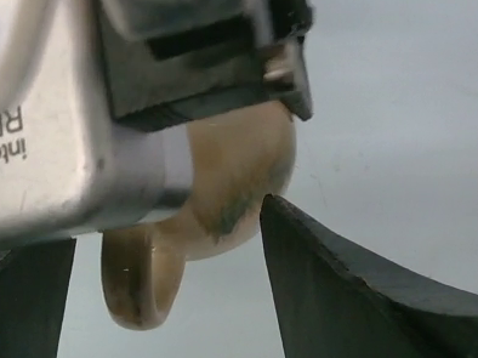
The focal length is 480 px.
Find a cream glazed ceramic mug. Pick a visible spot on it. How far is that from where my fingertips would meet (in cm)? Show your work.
Where the fingertips would meet: at (167, 206), depth ≈ 14.9 cm
Cream glazed ceramic mug: at (243, 149), depth ≈ 17.2 cm
Ahead = object depth - fingertip depth = 17.2 - 14.9 = 2.3 cm
Right of the fingertips ≈ 2.7 cm
Down from the fingertips ≈ -1.8 cm
Distance = sqrt(ahead^2 + right^2 + down^2) = sqrt(2.3^2 + 2.7^2 + (-1.8)^2) = 4.0 cm
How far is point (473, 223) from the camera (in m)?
0.398
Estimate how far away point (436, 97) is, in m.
0.455
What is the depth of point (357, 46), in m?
0.476
